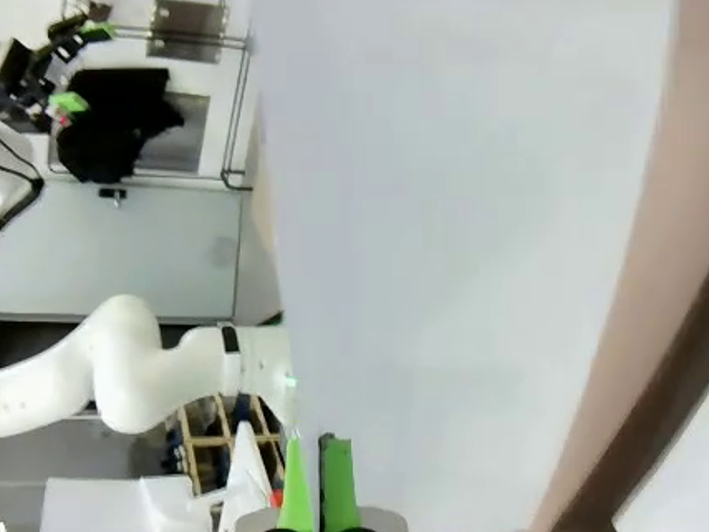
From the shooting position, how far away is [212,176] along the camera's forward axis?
4.411 m

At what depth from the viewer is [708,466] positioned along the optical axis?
0.766ft

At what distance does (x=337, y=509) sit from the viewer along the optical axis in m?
0.110

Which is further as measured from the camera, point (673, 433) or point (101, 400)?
point (101, 400)

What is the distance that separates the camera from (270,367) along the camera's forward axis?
0.930 m

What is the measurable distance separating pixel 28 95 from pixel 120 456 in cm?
396.5

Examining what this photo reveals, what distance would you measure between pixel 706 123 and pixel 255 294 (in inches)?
159.44

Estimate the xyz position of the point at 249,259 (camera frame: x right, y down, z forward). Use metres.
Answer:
(-0.784, -0.052, 4.433)

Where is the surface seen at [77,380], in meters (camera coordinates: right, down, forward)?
(-0.442, 0.180, 0.875)

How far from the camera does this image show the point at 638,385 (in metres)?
0.283

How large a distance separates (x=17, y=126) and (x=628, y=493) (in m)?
0.670

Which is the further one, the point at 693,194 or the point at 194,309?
the point at 194,309

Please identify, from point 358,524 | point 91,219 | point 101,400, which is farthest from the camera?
point 91,219

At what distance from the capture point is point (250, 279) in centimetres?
434.5

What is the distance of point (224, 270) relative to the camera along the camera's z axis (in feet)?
15.766

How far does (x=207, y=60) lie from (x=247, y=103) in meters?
0.455

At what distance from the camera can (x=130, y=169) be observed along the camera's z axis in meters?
3.989
